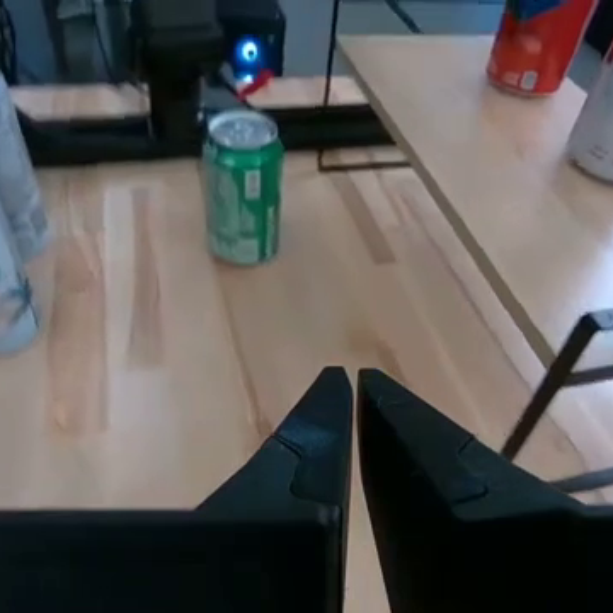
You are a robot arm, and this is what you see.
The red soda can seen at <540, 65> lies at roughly 443 millimeters from the camera.
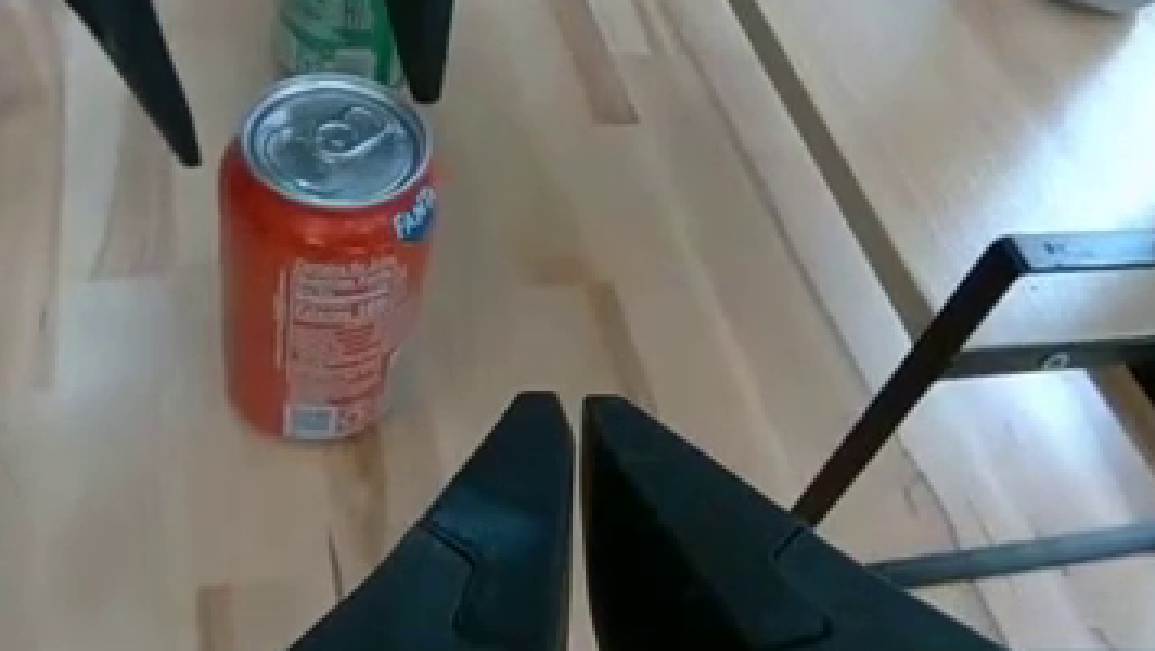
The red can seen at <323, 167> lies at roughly 295 millimeters from the camera.
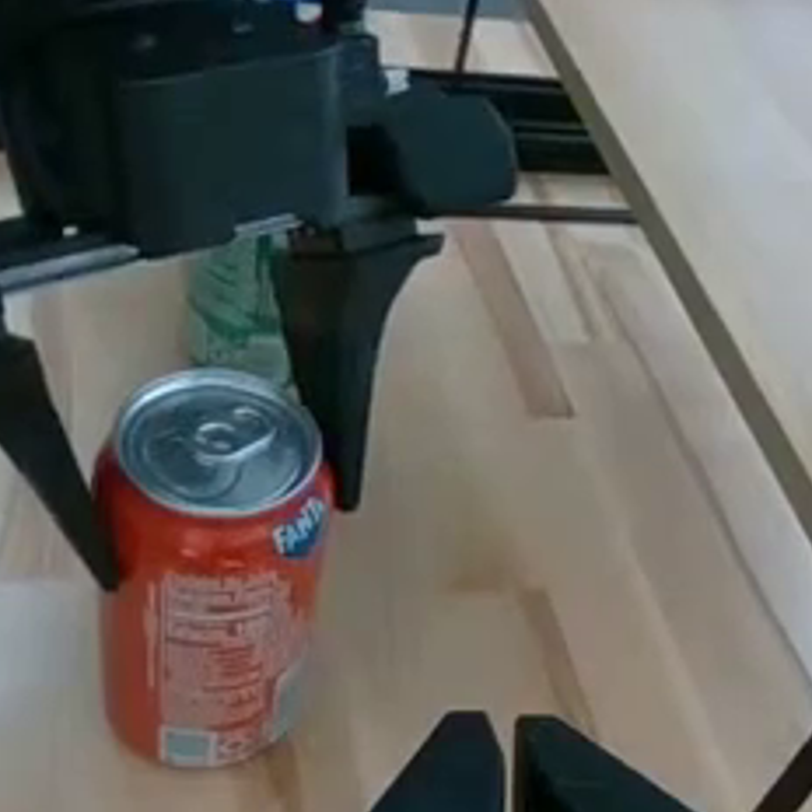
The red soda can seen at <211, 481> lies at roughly 290 millimeters from the camera.
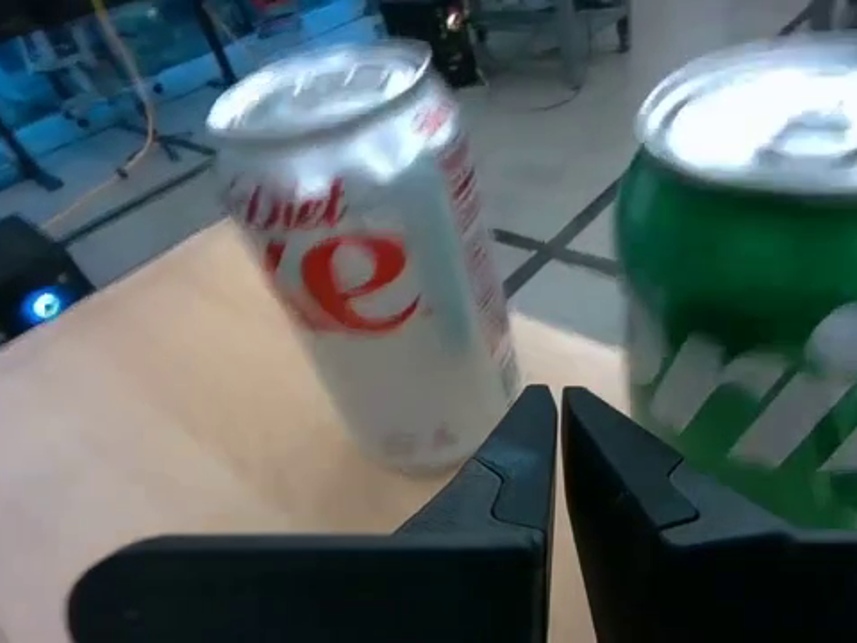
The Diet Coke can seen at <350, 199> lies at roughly 129 millimeters from the camera.
